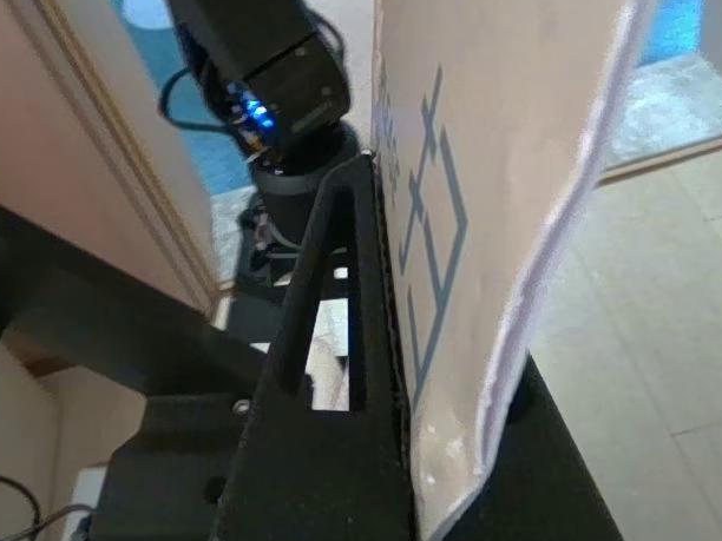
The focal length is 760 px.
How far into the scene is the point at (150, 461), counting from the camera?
0.231 m

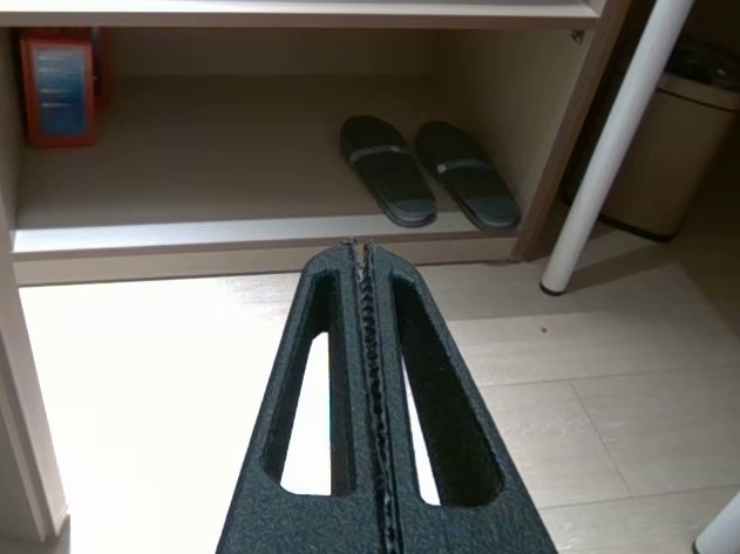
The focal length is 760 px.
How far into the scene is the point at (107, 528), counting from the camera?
0.837 m

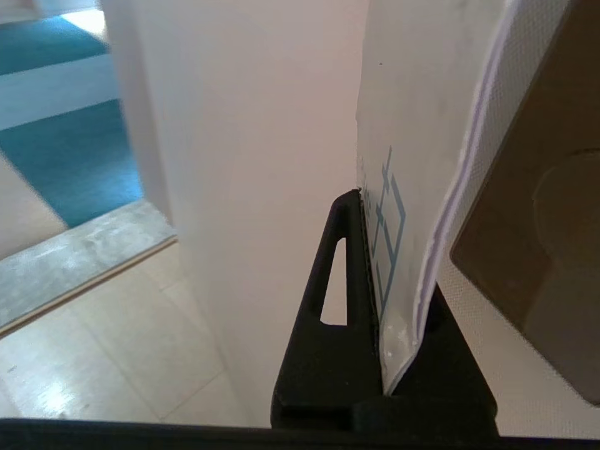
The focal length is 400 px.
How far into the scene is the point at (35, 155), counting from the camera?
1.550 m

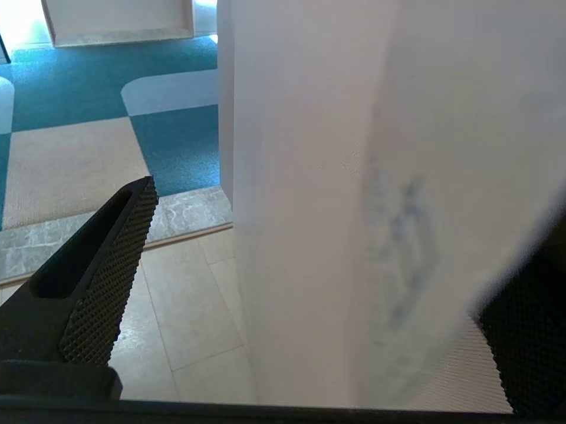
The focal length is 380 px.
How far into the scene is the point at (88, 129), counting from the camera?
1.774 m

